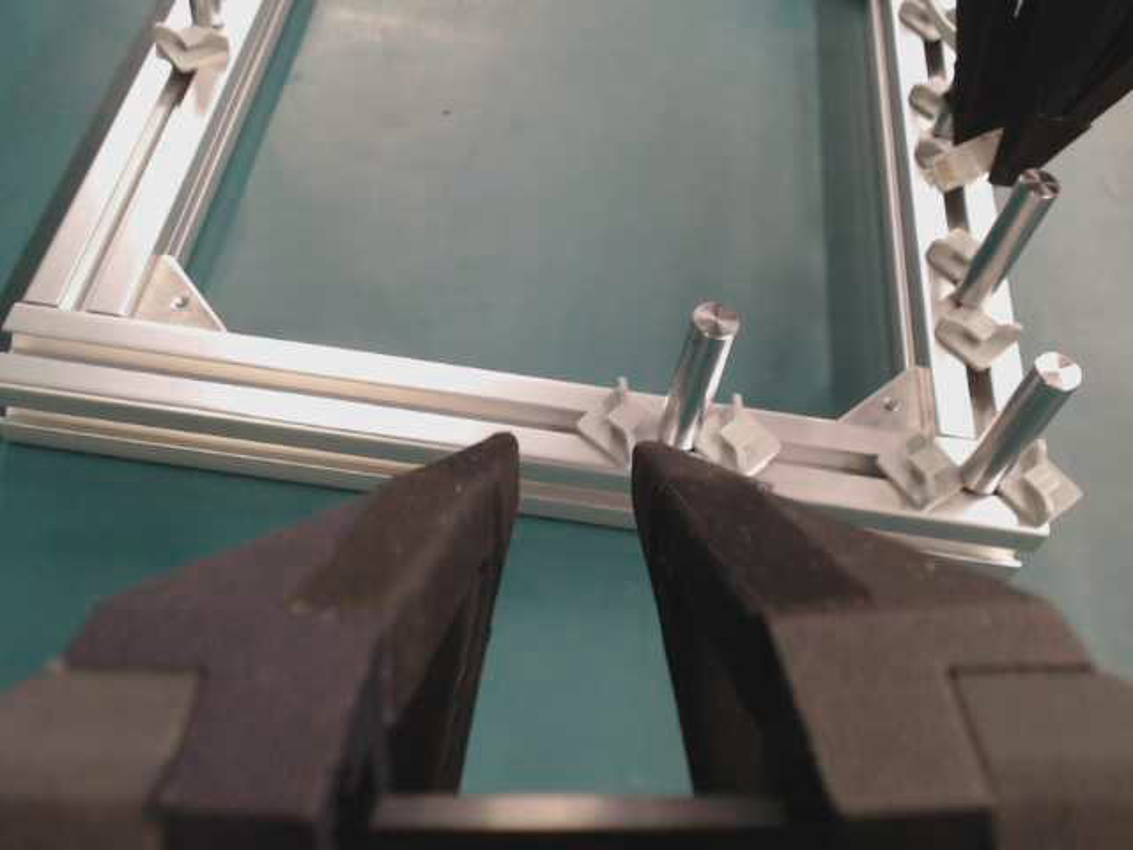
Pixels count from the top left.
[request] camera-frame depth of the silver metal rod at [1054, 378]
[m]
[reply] 0.286
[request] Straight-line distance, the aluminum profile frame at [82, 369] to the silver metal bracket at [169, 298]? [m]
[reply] 0.038
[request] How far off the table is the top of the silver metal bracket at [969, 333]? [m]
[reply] 0.034
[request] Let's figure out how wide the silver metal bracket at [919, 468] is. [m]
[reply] 0.020
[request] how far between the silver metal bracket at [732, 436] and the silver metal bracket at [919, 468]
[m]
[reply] 0.055
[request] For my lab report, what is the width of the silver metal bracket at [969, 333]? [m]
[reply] 0.022
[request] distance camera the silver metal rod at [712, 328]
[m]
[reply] 0.286
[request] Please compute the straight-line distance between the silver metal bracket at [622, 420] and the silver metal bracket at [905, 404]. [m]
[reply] 0.094
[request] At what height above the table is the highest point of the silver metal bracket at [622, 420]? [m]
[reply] 0.030
